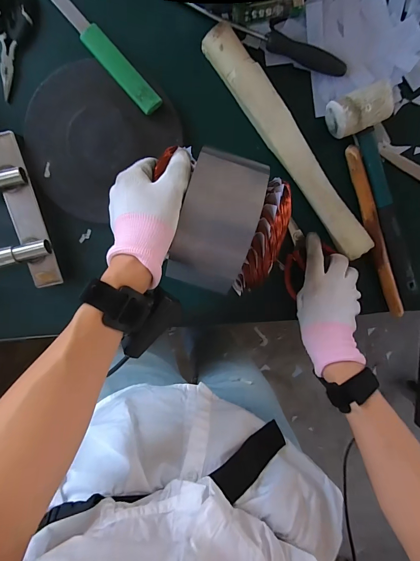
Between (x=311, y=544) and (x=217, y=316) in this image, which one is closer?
(x=311, y=544)

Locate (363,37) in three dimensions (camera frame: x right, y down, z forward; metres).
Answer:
(0.191, -0.303, 0.397)

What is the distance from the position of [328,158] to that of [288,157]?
6.8cm

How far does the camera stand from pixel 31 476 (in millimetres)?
214

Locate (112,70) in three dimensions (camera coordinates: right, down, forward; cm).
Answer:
(-11.8, -25.3, 38.4)

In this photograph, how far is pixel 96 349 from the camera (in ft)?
0.834

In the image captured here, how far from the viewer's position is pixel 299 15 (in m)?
0.393

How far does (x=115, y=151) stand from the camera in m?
0.405

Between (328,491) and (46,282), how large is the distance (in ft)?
1.445

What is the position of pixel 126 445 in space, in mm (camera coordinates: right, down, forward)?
(-83, 162, 314)

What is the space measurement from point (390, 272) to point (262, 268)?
233 mm

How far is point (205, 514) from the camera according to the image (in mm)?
243

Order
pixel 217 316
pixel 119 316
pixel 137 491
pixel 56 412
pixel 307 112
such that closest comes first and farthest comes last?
1. pixel 56 412
2. pixel 119 316
3. pixel 137 491
4. pixel 307 112
5. pixel 217 316

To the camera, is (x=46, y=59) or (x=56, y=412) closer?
(x=56, y=412)

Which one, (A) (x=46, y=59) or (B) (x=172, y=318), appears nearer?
(B) (x=172, y=318)

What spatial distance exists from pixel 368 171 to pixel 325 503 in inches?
16.14

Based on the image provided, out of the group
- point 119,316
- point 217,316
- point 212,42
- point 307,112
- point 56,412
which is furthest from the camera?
point 217,316

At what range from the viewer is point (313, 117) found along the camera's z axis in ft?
1.380

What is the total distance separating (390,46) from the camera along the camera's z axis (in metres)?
0.397

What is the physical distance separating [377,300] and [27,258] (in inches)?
19.25

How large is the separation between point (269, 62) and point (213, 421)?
17.38 inches

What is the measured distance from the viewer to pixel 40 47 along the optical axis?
0.391m

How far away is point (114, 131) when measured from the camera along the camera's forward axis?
15.81 inches
